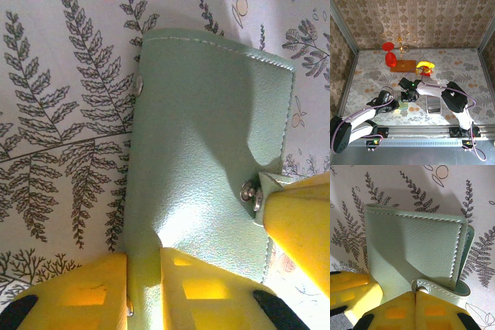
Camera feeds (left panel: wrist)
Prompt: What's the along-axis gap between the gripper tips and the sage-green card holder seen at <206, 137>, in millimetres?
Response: roughly 15mm

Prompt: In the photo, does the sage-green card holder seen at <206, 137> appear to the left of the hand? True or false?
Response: false

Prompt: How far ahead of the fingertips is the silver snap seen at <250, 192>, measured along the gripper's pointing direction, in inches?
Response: roughly 0.8in

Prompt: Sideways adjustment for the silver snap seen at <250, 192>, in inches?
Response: right 1.6in

